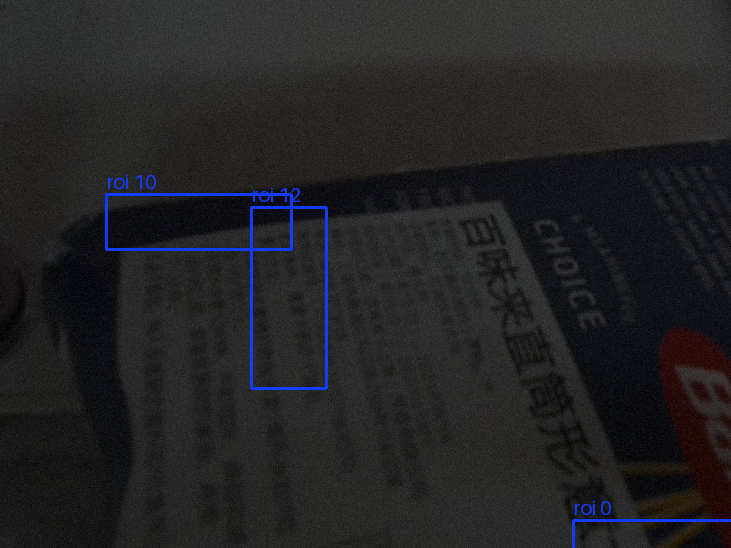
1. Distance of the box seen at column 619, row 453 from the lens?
Looks like 10.0 cm.
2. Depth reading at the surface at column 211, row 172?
The camera is 19.8 cm from the surface at column 211, row 172.
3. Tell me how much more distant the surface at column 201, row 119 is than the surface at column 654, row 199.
by 6.9 cm
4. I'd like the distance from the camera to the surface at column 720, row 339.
Roughly 11.4 cm from the viewpoint.
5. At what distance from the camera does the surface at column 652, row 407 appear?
The surface at column 652, row 407 sits about 10.5 cm away.
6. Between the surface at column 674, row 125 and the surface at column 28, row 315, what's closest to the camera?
The closer one is the surface at column 28, row 315.
